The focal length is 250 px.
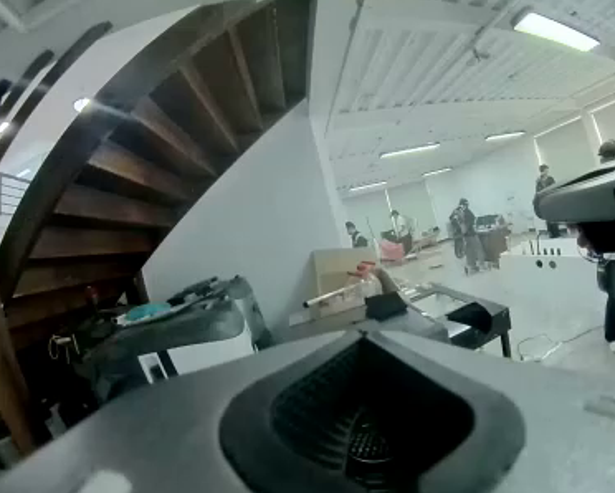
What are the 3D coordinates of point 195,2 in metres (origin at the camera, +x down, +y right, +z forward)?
(-0.998, -0.539, 0.750)

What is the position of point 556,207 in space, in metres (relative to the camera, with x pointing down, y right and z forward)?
(-0.025, 0.200, 0.139)

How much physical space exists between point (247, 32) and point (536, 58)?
3.033 meters

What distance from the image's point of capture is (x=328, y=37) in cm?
113.1

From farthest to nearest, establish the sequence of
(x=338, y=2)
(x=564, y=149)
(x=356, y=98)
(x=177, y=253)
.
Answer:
(x=564, y=149) > (x=356, y=98) > (x=177, y=253) > (x=338, y=2)

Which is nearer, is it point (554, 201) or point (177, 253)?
point (554, 201)

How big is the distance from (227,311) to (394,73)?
7.784 ft

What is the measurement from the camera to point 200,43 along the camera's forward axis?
813 millimetres

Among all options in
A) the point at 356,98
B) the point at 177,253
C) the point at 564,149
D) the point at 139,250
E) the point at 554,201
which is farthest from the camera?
the point at 564,149

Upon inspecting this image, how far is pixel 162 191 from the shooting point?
1.527m

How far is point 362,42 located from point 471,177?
5236 mm

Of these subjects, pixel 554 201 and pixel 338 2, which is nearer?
pixel 554 201

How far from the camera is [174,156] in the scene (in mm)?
1405

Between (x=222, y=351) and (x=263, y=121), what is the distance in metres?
1.784

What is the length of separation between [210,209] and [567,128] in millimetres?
6536

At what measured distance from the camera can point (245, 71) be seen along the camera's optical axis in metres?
1.264

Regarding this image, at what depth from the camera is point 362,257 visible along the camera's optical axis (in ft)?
6.835

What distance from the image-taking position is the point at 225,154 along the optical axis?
1.967 m

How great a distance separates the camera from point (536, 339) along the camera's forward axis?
5.487 ft

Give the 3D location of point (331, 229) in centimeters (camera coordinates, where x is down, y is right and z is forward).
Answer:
(-15.0, 20.7, 217.9)

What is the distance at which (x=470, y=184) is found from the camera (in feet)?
16.983

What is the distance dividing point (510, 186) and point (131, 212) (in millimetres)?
6894
